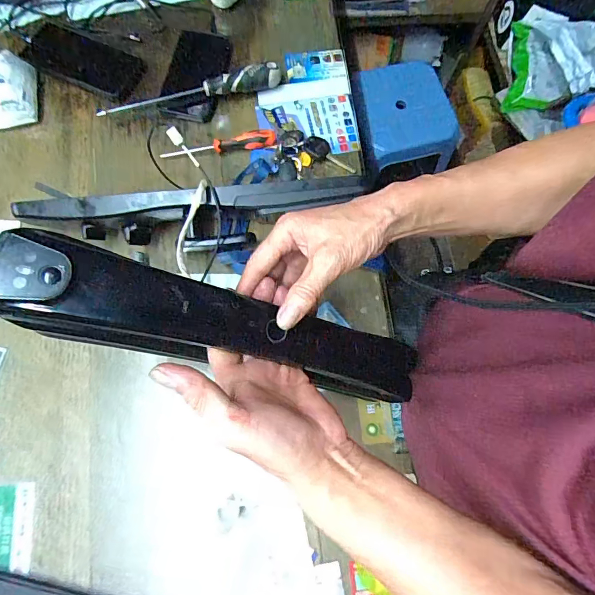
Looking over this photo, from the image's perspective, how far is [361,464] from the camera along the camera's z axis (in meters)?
0.281

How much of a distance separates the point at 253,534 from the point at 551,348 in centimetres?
36.3

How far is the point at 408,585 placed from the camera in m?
0.247

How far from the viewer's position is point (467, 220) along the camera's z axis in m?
0.330

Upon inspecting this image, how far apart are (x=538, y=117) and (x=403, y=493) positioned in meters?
1.031

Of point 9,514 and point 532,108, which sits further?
point 532,108

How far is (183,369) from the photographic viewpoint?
0.258 metres

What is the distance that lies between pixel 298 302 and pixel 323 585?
329mm

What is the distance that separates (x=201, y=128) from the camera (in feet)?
1.904

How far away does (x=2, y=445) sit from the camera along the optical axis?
46.6 cm

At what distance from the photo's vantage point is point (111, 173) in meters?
0.569

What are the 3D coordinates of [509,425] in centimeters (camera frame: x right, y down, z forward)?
(13.9, 8.4, 26.2)

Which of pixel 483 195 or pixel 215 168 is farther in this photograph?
pixel 215 168

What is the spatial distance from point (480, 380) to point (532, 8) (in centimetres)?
106.4

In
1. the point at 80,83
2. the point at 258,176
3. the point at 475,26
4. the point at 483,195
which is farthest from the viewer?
the point at 475,26

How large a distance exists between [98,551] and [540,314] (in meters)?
0.487

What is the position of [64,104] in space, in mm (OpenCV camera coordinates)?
(-346, -287, 595)

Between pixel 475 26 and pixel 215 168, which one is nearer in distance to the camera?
pixel 215 168

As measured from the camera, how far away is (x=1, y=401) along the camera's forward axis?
477mm

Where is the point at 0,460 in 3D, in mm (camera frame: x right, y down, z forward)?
(-342, 188, 461)

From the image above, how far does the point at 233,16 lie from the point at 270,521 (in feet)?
2.370

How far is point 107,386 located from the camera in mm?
475

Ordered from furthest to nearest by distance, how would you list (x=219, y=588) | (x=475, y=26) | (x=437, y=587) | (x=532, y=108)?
(x=475, y=26) > (x=532, y=108) > (x=219, y=588) > (x=437, y=587)
